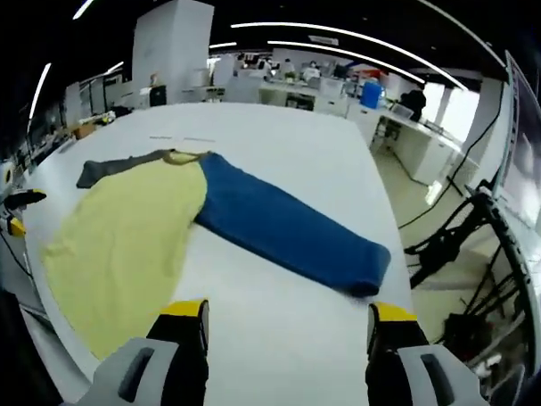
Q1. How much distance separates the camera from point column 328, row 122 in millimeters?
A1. Its depth is about 771 mm.

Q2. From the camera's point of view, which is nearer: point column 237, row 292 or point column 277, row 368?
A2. Point column 277, row 368 is nearer.

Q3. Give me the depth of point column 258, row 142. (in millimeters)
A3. Roughly 503 mm.

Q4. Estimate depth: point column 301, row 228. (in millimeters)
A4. Somewhere near 256 mm.

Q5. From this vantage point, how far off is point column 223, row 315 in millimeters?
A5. It's 160 mm away.

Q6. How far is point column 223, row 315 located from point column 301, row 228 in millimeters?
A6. That's roughly 153 mm.

